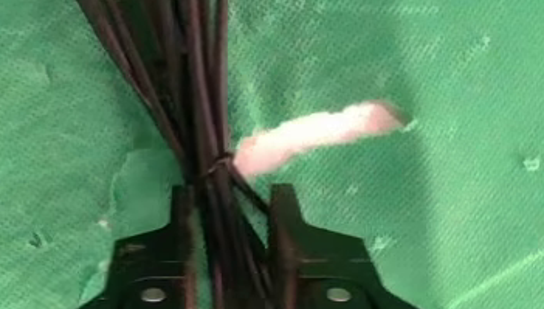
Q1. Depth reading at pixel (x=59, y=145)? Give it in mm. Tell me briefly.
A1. In camera coordinates, pixel (x=59, y=145) has a depth of 152 millimeters.

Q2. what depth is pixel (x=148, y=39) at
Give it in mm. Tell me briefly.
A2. Pixel (x=148, y=39) lies at roughly 150 millimeters from the camera.

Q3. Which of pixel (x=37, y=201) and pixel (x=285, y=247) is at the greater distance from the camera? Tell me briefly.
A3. Comparing pixel (x=285, y=247) and pixel (x=37, y=201), the more distant object is pixel (x=37, y=201).

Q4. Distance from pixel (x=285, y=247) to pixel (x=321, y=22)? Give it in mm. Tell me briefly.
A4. The vector from pixel (x=321, y=22) to pixel (x=285, y=247) has a length of 60 millimeters.

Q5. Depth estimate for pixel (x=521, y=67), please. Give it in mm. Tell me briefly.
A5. Pixel (x=521, y=67) appears at a camera distance of 173 millimeters.

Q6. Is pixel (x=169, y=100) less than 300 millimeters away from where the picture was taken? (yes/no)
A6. Yes

